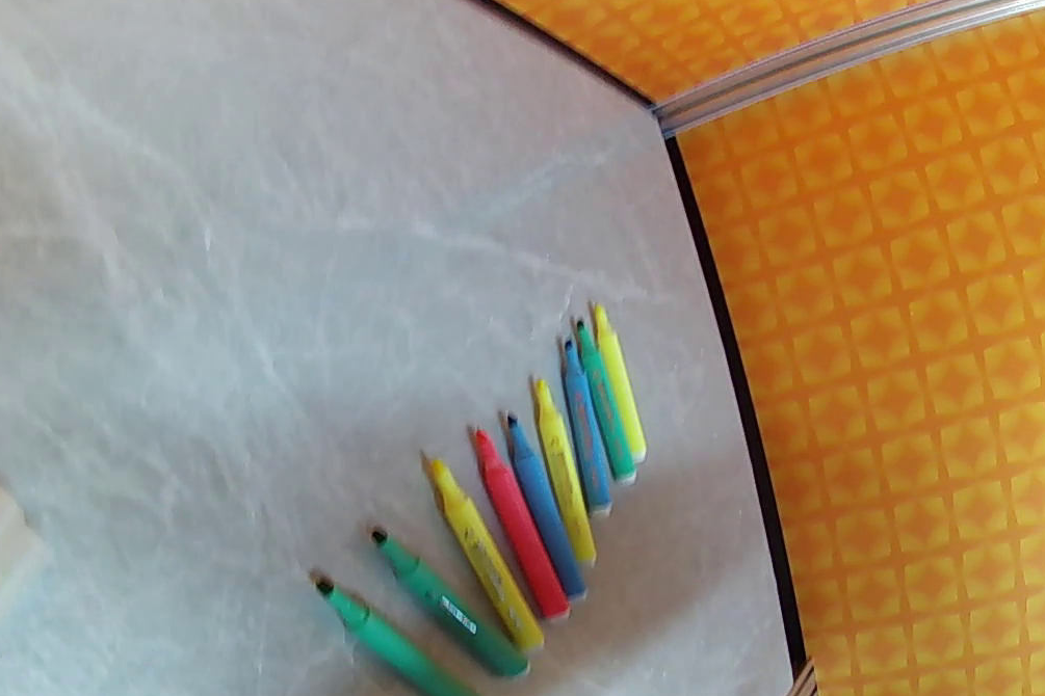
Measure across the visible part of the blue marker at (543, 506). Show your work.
Actual size ~ 12.0 cm
Edge pixels: (508, 415), (580, 599)
Apparent size = sqrt((580 - 508)**2 + (599 - 415)**2) = 198 px
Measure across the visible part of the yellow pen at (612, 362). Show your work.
Actual size ~ 12.3 cm
Edge pixels: (596, 304), (641, 461)
Apparent size = sqrt((641 - 596)**2 + (461 - 304)**2) = 163 px
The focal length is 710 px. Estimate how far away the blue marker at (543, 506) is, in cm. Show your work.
Distance from the camera = focal length * actual size / apparent size = 710 * 12.0 / 198 = 43.0 cm
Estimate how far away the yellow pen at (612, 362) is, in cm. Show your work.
Distance from the camera = focal length * actual size / apparent size = 710 * 12.3 / 163 = 53.6 cm
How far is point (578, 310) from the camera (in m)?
0.525
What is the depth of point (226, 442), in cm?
26.4
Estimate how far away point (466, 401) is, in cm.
39.5
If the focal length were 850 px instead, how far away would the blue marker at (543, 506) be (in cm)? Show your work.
Distance from the camera = focal length * actual size / apparent size = 850 * 12.0 / 198 = 51.5 cm
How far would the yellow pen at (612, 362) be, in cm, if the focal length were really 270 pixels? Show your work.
Distance from the camera = focal length * actual size / apparent size = 270 * 12.3 / 163 = 20.4 cm
